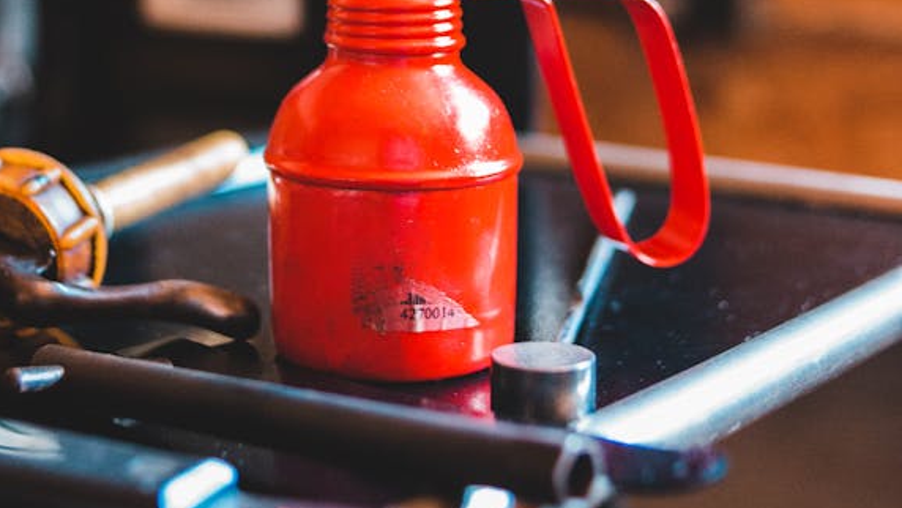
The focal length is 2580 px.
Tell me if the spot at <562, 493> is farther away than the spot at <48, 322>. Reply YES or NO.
NO.
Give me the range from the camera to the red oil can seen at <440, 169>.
Around 70.3 centimeters.
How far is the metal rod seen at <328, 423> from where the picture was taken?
Around 64.7 centimeters.
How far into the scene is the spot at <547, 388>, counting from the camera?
Around 67.5 centimeters.
